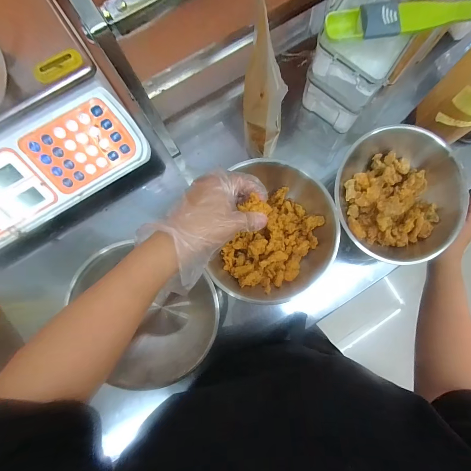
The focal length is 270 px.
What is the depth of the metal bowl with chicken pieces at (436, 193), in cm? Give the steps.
Opposite edges: (401, 124), (401, 264)
Real span ≈ 21.8 cm
Apparent span = 264 - 124 = 140 px
Depth = focal length · real span / apparent span = 270 · 21.8 / 140 = 42.0 cm
